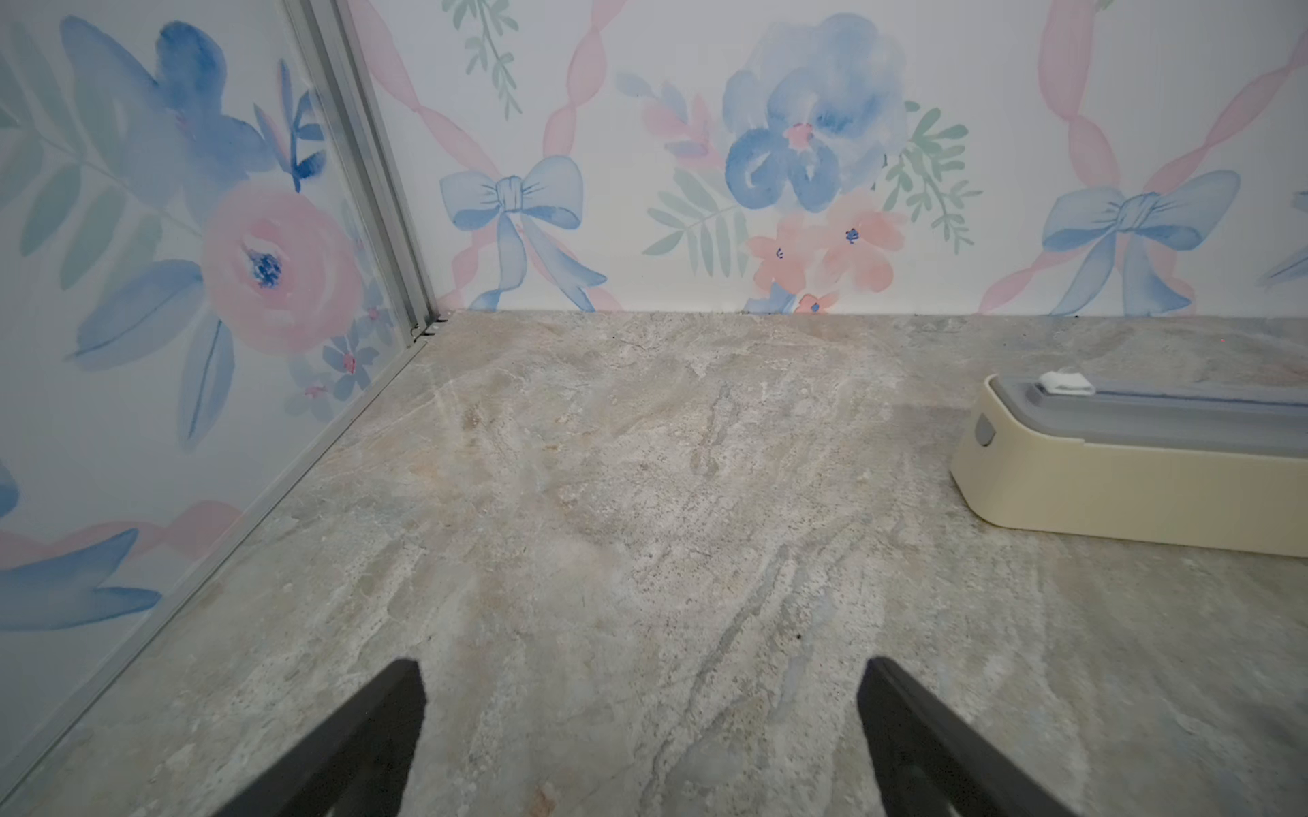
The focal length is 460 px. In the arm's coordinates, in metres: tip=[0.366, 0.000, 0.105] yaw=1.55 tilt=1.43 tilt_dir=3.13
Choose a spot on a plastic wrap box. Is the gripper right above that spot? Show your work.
Plastic wrap box: pixel (1131, 466)
Where the gripper would land: below the image
Offset right in the image ≈ 0.216 m
Offset up in the image ≈ 0.107 m
Image right, in the arm's axes = (cos(yaw), sin(yaw)) = (cos(1.55), sin(1.55)) = (0.021, 1.000)
Image up, in the arm's axes = (-sin(yaw), cos(yaw)) = (-1.000, 0.021)
Move = offset right × image right + offset up × image up = 0.216 × (0.021, 1.000) + 0.107 × (-1.000, 0.021) = (-0.102, 0.218) m
Goal = tip + move = (0.366, 0.000) + (-0.102, 0.218) = (0.264, 0.218) m
Distance to move = √((-0.102)² + 0.218²) = 0.241 m
Lined up (within 0.02 m)? 0.241 ≥ 0.02, so no
